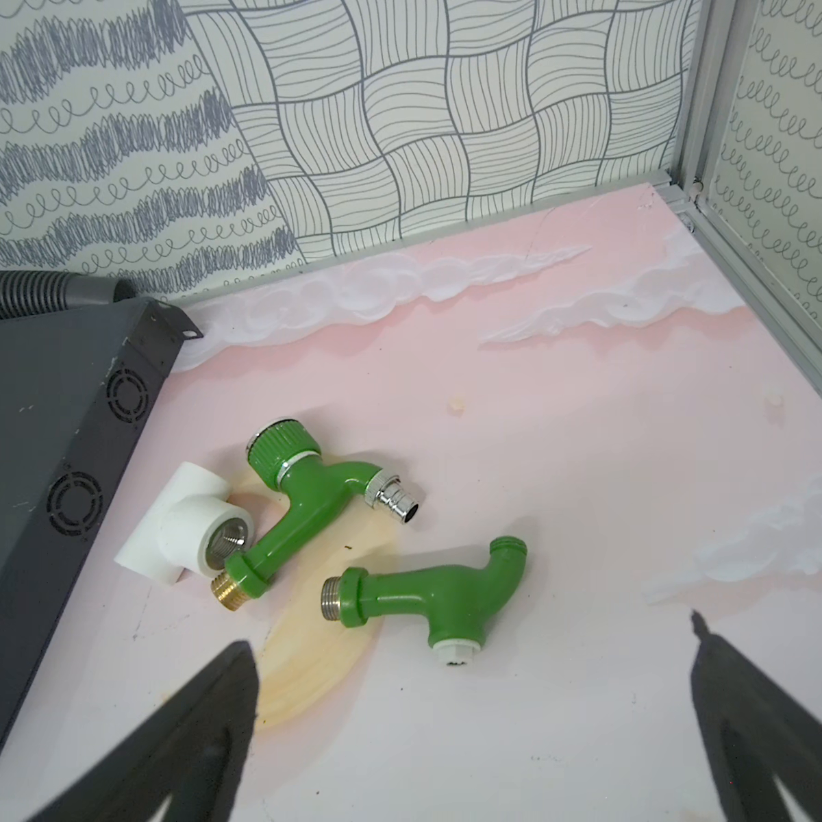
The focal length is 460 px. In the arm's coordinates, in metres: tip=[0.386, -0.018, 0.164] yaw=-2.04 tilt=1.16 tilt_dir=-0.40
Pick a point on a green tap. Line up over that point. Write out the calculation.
Green tap: at (456, 594)
Spot straight below the gripper: (518, 746)
Error right in the image ≈ -0.027 m
Error up in the image ≈ 0.056 m
Image right, in the arm's axes = (cos(yaw), sin(yaw)) = (cos(-2.04), sin(-2.04)) = (-0.452, -0.892)
Image up, in the arm's axes = (-sin(yaw), cos(yaw)) = (0.892, -0.452)
Move = error right × image right + error up × image up = -0.027 × (-0.452, -0.892) + 0.056 × (0.892, -0.452) = (0.062, -0.001) m
Goal = tip + move = (0.386, -0.018) + (0.062, -0.001) = (0.448, -0.019) m
Distance to move = √(0.062² + (-0.001)²) = 0.062 m
Lined up before the move (within 0.02 m)? 0.062 ≥ 0.02, so no
